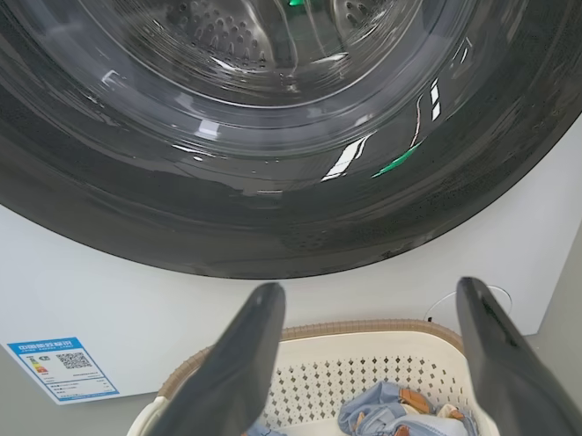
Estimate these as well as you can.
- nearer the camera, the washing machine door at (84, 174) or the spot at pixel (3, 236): The washing machine door at (84, 174)
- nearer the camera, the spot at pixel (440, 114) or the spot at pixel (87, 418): The spot at pixel (440, 114)
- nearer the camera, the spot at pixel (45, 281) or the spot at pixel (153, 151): The spot at pixel (153, 151)
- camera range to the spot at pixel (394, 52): 30.9 cm
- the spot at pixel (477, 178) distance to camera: 29.8 cm
